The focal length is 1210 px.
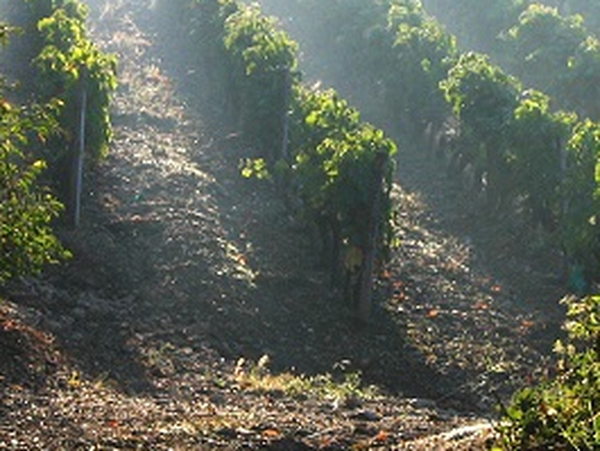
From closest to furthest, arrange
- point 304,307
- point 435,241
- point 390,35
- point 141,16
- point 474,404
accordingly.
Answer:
point 474,404, point 304,307, point 435,241, point 390,35, point 141,16

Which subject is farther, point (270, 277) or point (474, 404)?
point (270, 277)

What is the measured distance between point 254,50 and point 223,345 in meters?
12.5

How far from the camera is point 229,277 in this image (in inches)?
821

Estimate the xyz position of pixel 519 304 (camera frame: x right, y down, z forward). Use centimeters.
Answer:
(415, 150, 2257)

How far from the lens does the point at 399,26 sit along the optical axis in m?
35.1

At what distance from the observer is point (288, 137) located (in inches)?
1097

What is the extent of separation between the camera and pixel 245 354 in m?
17.7

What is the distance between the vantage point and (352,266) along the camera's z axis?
68.6 feet

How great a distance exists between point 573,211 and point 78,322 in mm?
11267

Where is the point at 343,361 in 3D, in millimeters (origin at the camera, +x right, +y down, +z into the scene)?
(647, 2009, 17931)

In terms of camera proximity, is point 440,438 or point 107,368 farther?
point 107,368

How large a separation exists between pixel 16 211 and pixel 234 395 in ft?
9.85

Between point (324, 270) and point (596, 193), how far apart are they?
5277 millimetres

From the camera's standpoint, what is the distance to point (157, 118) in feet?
104

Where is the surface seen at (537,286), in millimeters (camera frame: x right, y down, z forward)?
(4803, 1239, 24089)

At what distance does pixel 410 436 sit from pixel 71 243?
1259 centimetres

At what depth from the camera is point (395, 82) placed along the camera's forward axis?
3425 centimetres

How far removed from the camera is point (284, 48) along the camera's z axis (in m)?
28.3

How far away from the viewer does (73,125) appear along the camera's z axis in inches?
891

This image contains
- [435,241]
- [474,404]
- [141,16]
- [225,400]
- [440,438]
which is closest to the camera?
[440,438]

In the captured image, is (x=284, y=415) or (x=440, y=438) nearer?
(x=440, y=438)

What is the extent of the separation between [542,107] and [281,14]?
22089 millimetres
